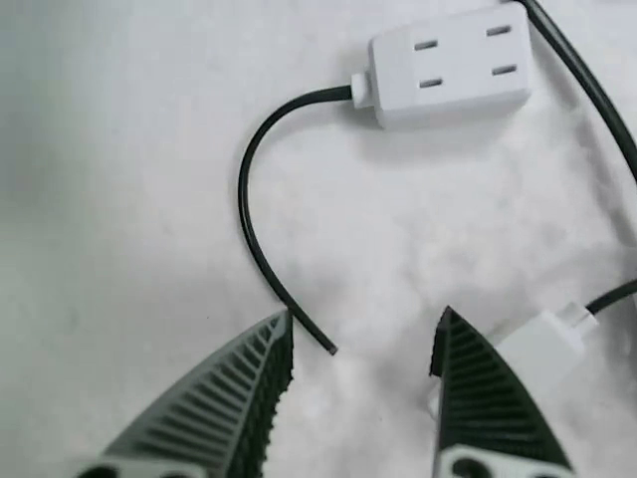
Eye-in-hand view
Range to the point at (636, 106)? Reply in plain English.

Around 128 millimeters.

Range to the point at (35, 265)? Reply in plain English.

Around 161 millimeters.

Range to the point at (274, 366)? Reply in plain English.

Around 110 millimeters.

